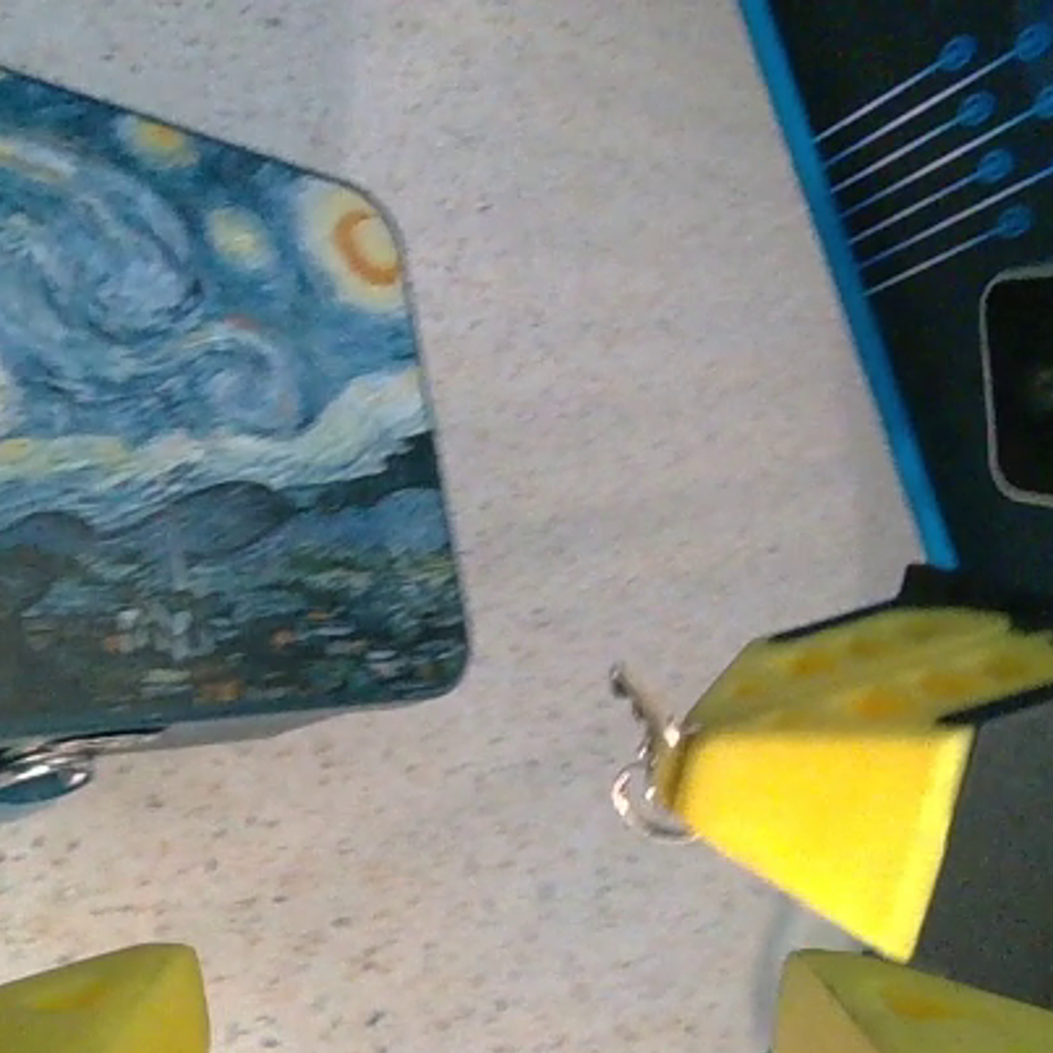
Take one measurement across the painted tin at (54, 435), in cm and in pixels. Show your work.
Actual size ≈ 14.3 cm
Opposite edges: (54, 87), (54, 800)
Size in pixels = 800 − 87 = 713 px
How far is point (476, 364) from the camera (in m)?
0.382
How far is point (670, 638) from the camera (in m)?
0.424
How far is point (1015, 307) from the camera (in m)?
0.178
